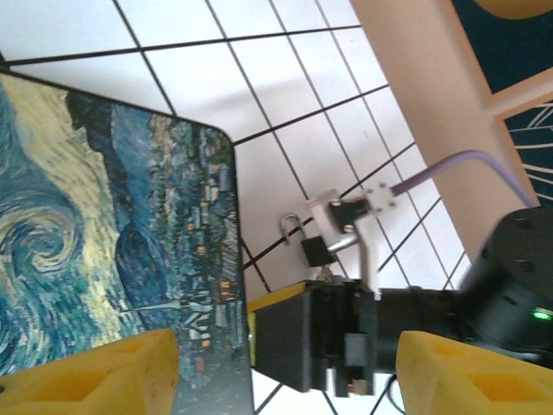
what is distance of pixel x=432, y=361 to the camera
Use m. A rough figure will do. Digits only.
0.07
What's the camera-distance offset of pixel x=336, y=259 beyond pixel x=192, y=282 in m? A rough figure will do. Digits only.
0.21
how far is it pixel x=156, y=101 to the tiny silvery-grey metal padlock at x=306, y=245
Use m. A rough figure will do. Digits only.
0.19
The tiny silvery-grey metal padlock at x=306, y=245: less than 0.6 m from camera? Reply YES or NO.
YES.
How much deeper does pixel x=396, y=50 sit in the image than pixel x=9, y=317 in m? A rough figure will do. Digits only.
0.48
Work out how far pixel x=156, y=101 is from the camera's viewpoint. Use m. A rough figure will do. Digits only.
0.30
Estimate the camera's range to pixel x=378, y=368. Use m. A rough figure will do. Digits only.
0.23
